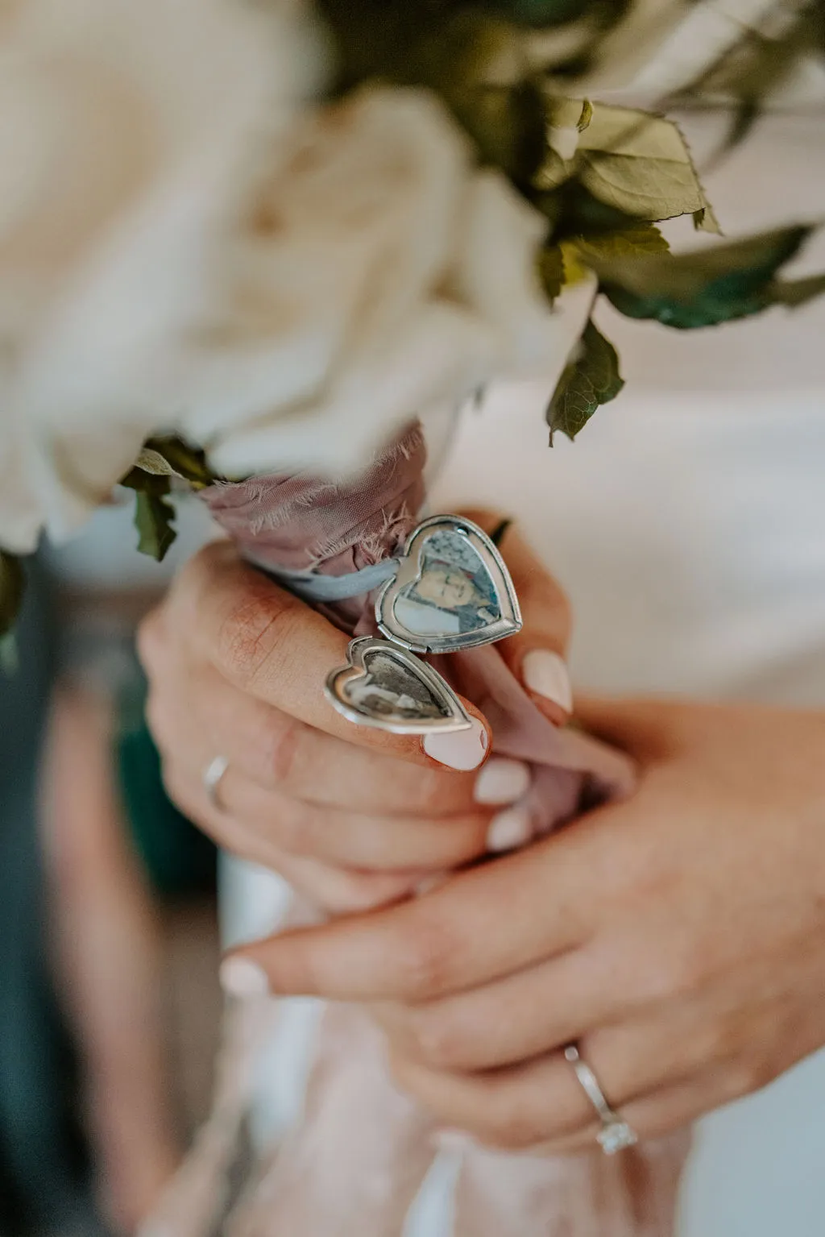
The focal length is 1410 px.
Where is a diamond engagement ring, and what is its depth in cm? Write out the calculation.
Position in the image: (607, 1114)
Endpoints: (568, 1044), (623, 1149)
Size in the image = √((623 − 568)² + (1149 − 1044)²) = 119 px
True size ≈ 1.9 cm
Distance = focal length × true size / size in the image = 1410 × 1.9 / 119 = 22.5 cm
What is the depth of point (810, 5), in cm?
12.2
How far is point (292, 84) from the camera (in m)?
0.118
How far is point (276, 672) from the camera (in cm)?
18.6
